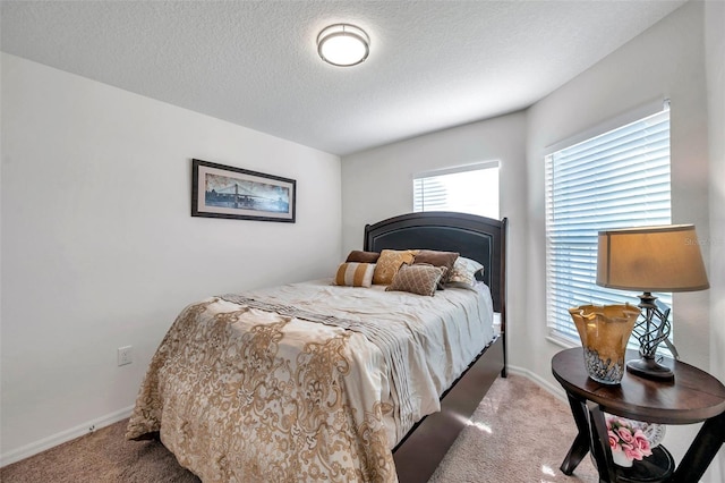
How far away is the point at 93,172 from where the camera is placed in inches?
81.7

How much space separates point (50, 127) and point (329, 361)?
7.80 feet

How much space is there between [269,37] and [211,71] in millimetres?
605

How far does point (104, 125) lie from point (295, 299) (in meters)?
1.87

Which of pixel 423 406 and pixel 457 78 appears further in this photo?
pixel 457 78

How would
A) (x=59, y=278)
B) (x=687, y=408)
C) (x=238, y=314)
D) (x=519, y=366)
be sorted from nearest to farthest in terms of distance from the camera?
(x=687, y=408) < (x=238, y=314) < (x=59, y=278) < (x=519, y=366)

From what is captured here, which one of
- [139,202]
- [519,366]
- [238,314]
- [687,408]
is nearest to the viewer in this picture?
[687,408]

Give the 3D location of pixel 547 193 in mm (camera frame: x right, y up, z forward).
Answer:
(1531, 398, 2436)

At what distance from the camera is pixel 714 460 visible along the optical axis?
4.37 ft

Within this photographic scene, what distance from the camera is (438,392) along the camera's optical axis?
1.55 metres

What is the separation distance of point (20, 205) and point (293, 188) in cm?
210

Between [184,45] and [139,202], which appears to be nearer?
[184,45]

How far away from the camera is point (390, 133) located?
10.6 ft

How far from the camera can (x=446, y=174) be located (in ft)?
10.4

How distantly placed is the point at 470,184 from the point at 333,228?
1.85 meters

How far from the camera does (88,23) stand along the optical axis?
1.56 m

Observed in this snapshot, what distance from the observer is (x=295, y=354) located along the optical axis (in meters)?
1.23

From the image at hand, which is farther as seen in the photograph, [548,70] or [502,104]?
[502,104]

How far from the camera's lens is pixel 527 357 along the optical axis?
2.67 metres

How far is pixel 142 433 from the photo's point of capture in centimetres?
171

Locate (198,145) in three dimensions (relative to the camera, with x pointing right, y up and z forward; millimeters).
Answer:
(-1466, 857, 2639)

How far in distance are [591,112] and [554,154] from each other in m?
0.40

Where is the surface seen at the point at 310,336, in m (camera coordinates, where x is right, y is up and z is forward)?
(-0.22, -0.41, 1.27)
